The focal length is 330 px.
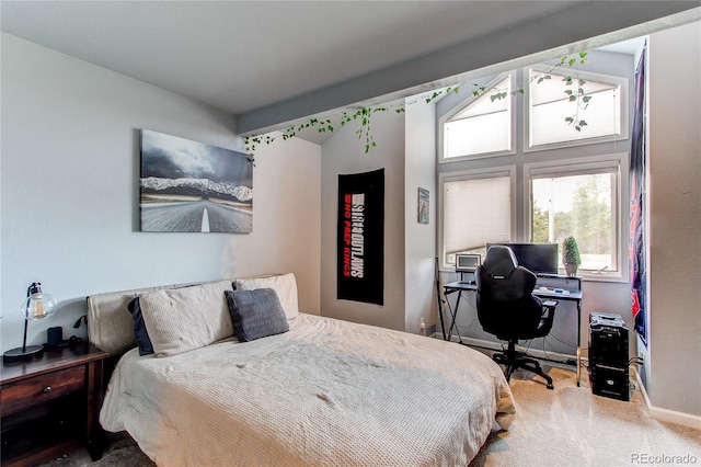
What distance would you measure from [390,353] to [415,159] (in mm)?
2476

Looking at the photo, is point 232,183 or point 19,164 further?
point 232,183

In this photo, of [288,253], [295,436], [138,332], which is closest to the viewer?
[295,436]

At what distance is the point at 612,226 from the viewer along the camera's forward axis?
3.42 meters

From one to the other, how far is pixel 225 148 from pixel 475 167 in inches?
115

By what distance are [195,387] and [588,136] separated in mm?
4198

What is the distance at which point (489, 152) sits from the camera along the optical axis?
4023 millimetres

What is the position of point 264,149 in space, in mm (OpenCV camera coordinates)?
(-921, -897, 3523)

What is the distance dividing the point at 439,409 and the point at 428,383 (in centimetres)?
21

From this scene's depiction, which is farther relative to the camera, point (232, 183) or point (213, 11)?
point (232, 183)

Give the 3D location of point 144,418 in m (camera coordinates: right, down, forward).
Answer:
(-1.10, 0.98, 1.75)

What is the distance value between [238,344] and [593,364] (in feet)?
9.63

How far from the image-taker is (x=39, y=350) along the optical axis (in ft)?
6.32

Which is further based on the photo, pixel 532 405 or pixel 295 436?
pixel 532 405

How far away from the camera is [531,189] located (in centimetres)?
379

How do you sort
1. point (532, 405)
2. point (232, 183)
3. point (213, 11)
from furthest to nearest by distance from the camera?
point (232, 183), point (532, 405), point (213, 11)

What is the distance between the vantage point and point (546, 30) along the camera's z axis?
5.86 ft

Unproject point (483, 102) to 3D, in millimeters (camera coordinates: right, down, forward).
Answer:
(1679, -1652, 4152)

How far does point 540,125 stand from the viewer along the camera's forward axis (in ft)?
12.3

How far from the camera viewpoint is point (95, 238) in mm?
2322

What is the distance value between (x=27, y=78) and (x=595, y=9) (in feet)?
10.7

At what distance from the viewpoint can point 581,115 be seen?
3.56 metres

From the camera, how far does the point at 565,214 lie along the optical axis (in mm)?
3646
